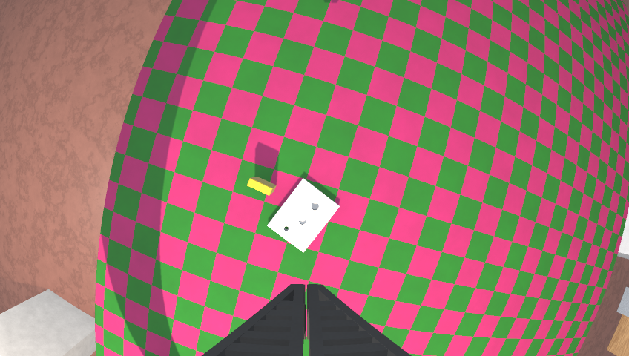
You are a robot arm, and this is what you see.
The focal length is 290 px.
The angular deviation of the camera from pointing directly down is 3 degrees.
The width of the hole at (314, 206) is 1.1cm.
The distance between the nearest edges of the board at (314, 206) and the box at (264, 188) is 2.1cm.
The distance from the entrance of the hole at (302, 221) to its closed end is 0.5cm.
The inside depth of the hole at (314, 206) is 1.1cm.
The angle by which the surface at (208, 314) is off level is 0 degrees.
